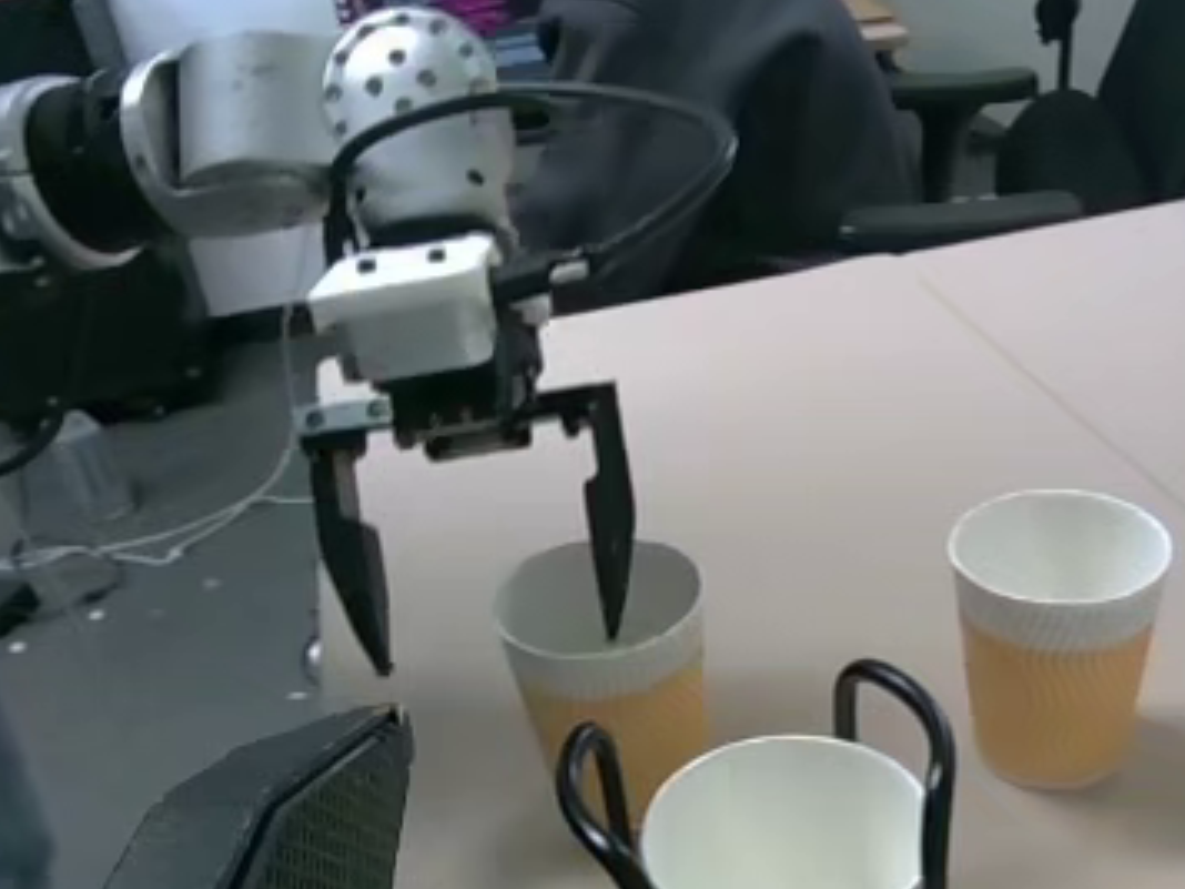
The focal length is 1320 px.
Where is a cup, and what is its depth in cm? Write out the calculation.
Location: (1060, 574)
Opposite edges: (1061, 494), (1061, 787)
Size in the image = 787 − 494 = 293 px
True size ≈ 10.1 cm
Depth = focal length × true size / size in the image = 1320 × 10.1 / 293 = 45.5 cm
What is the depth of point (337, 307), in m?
0.37
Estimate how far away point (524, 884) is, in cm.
44.7
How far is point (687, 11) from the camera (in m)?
1.25
